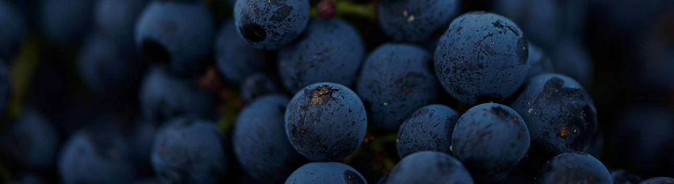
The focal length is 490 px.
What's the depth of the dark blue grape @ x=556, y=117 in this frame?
7.8 cm
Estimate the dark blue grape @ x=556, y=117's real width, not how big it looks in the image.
1.3 cm
